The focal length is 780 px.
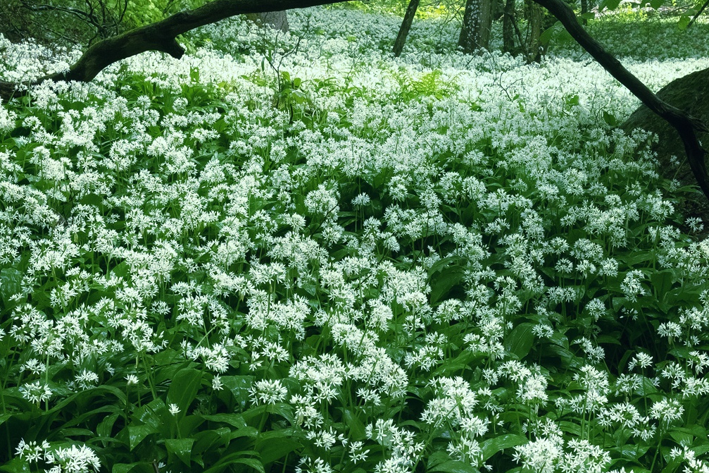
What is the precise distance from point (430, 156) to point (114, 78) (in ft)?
12.6

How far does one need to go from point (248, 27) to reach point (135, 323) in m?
8.55

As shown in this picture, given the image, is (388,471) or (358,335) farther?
(358,335)

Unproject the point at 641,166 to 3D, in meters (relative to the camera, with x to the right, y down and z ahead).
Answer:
(2.40, -0.59, 6.40)

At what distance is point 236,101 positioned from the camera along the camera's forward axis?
8.05 meters

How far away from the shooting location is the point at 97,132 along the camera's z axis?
274 inches

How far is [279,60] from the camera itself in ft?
32.6

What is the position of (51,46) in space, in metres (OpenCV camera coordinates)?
(-4.12, -2.59, 10.94)

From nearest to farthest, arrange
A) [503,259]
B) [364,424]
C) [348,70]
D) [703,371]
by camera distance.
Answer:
1. [364,424]
2. [703,371]
3. [503,259]
4. [348,70]

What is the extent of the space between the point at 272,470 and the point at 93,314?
1.33m

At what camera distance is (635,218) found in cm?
574

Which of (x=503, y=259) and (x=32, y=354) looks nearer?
(x=32, y=354)

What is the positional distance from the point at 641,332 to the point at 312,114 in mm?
4421

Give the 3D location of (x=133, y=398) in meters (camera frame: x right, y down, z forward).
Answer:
(-1.02, 0.76, 3.68)

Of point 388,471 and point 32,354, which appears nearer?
point 388,471

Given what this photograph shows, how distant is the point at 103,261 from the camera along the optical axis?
200 inches

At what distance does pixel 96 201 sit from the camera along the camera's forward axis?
19.2ft

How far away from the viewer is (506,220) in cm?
561

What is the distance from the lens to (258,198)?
583 cm

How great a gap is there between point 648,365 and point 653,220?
181 centimetres

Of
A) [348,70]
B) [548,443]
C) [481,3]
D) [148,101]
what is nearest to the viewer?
[548,443]

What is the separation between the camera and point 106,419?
345cm

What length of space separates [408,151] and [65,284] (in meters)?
3.10
